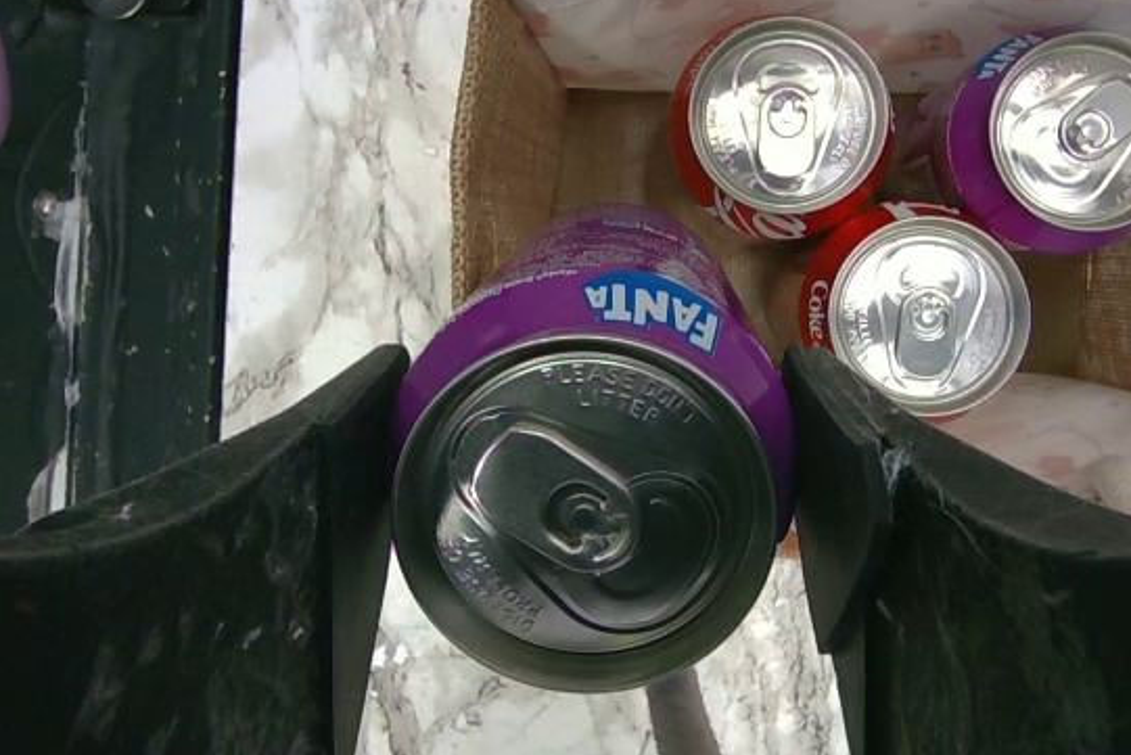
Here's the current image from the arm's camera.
- the red can at 780,109 width estimate: 60 millimetres
- spatial distance the purple Fanta can at 594,486 to the red can at 780,109: 139 millimetres
- nearer the camera, the purple Fanta can at 594,486 or the red can at 780,109: the purple Fanta can
